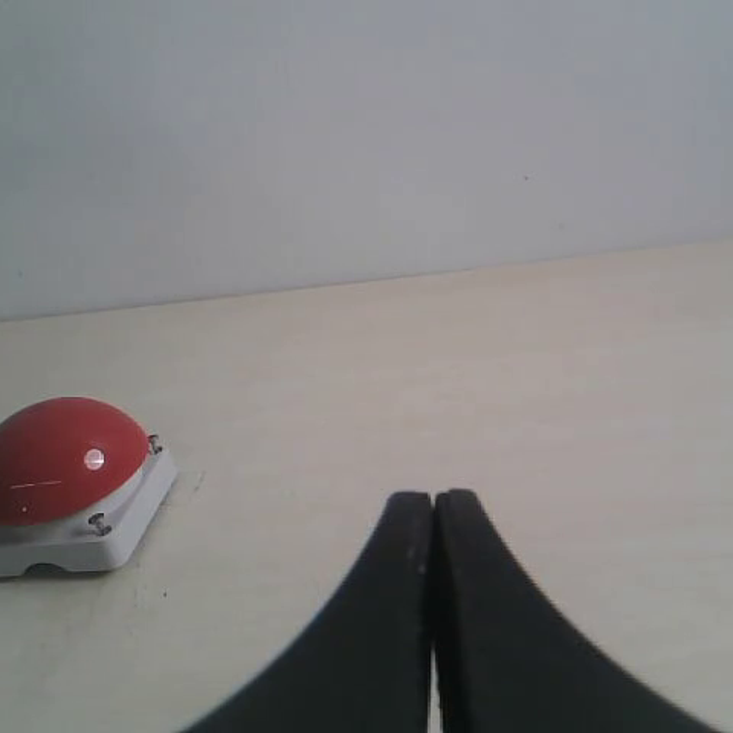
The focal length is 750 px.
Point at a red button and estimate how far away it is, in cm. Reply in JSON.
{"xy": [58, 460], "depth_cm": 38.6}
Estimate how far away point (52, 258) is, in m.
0.663
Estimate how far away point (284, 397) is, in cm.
52.5
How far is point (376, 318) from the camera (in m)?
0.615
